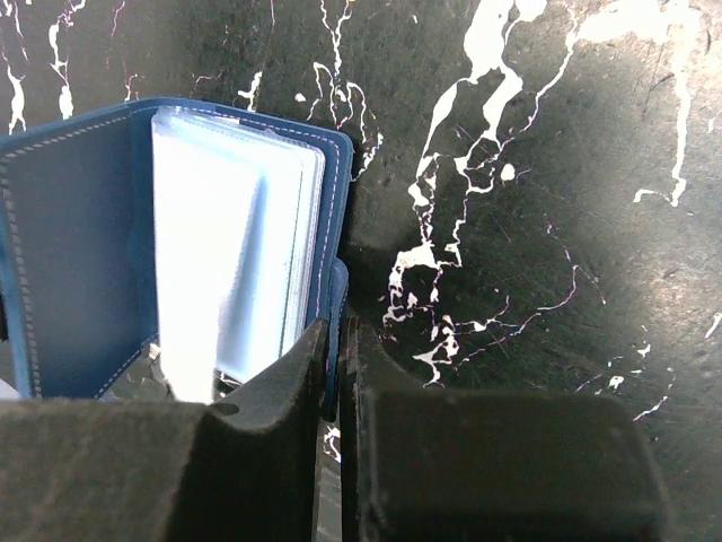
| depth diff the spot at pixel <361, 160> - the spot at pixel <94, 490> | 11.7 cm |
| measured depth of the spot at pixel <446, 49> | 12.5 cm |
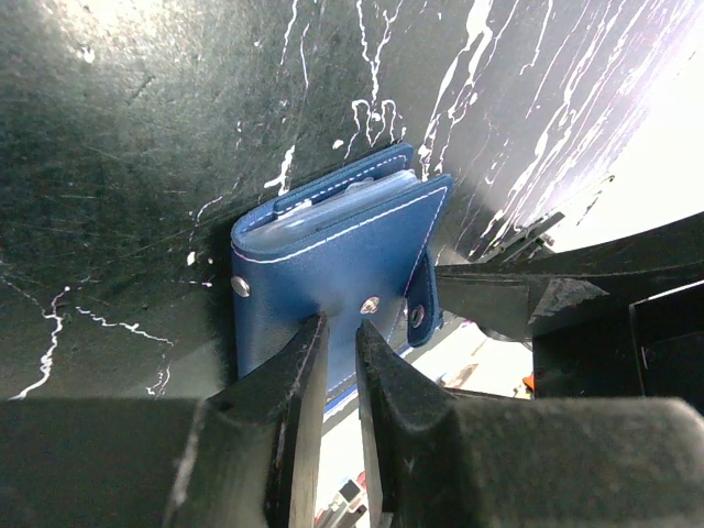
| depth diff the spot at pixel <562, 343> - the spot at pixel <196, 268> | 8.9 cm |
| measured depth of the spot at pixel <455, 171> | 19.6 cm |
